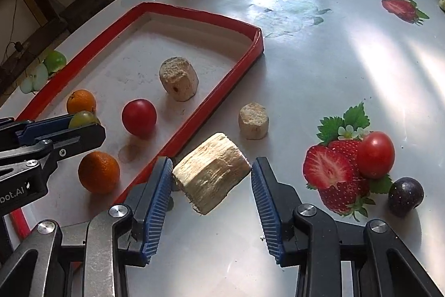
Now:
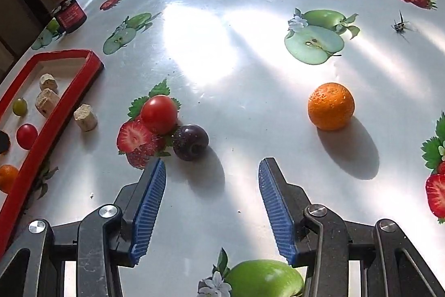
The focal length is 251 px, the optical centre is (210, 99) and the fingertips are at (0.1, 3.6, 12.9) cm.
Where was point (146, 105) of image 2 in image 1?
[368, 142]
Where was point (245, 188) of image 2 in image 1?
[434, 250]
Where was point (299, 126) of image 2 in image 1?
out of view
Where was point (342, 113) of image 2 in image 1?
out of view
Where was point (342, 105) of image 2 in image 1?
out of view
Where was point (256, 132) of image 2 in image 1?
out of view
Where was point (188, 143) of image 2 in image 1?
[413, 201]
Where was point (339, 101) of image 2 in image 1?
out of view
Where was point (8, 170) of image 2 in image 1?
[106, 163]
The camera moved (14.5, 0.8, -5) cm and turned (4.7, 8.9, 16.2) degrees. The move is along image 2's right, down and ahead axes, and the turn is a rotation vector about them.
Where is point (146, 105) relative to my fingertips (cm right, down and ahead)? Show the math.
In image 1: (368, 142)
Lens distortion: too large to triangulate
Depth by eye ≈ 20.4 cm
Right of the camera = (x − centre x) × depth / focal length = (146 − 210) × 20.4 / 251 = -5.2 cm
Down from the camera = (y − centre y) × depth / focal length = (105 − 99) × 20.4 / 251 = 0.5 cm
Offset = (right, down, depth) − fingertips = (-5.2, 0.5, 20.4) − (0.1, 3.6, 12.9) = (-5.3, -3.1, 7.5) cm
If I closed now, would that point be between the fingertips? no
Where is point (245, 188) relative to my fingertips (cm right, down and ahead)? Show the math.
In image 1: (434, 250)
Lens distortion: too large to triangulate
Depth by eye ≈ 16.5 cm
Right of the camera ≈ 2.5 cm
Down from the camera ≈ 6.2 cm
Offset = (right, down, depth) − fingertips = (2.5, 6.2, 16.5) − (0.1, 3.6, 12.9) = (2.4, 2.6, 3.6) cm
If I closed now, would that point be between the fingertips? no
